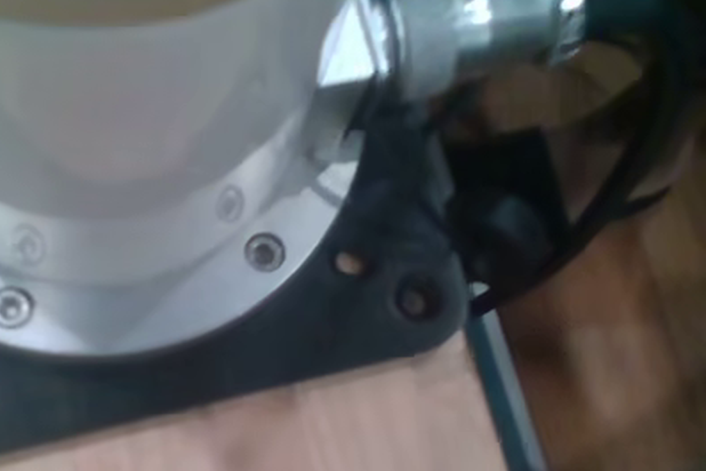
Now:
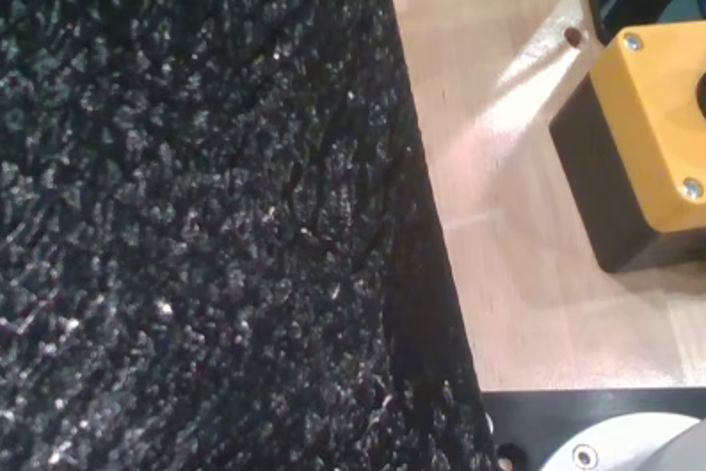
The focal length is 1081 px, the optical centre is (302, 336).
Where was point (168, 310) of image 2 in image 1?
out of view
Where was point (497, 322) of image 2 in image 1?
out of view
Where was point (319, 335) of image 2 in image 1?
out of view
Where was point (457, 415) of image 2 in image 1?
out of view
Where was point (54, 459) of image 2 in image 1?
out of view
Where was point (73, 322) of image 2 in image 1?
out of view
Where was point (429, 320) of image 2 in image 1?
out of view
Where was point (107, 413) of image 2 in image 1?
out of view
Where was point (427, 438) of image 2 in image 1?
out of view
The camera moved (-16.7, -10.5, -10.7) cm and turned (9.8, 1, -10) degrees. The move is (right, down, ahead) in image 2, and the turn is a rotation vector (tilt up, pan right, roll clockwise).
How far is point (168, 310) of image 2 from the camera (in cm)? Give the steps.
In image 1: out of view, so can't triangulate
Depth ≈ 25.7 cm
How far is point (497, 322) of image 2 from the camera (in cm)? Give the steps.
In image 1: out of view, so can't triangulate
Depth ≈ 38.6 cm
